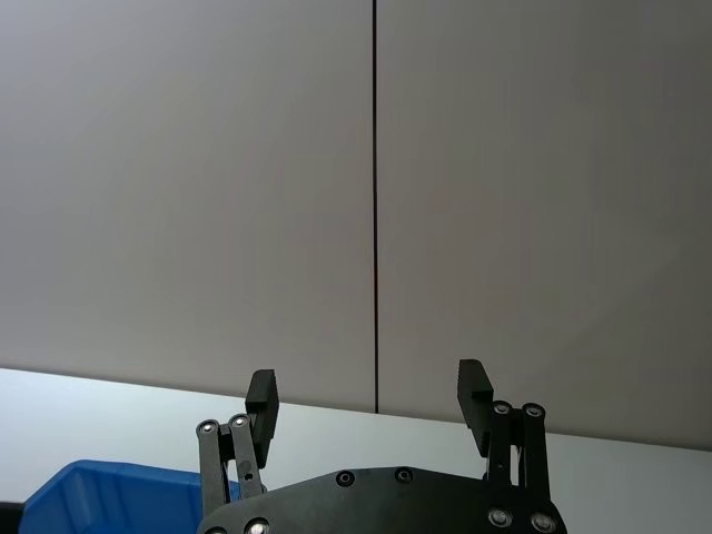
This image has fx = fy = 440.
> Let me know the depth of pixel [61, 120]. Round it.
58cm
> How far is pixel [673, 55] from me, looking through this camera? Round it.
40cm
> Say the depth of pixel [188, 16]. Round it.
50cm
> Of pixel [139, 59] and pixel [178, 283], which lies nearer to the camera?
pixel [139, 59]
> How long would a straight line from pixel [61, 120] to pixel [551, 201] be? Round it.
62cm
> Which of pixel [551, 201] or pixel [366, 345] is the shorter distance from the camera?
pixel [551, 201]
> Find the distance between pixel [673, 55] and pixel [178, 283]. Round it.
62cm
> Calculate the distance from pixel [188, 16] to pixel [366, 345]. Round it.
45cm
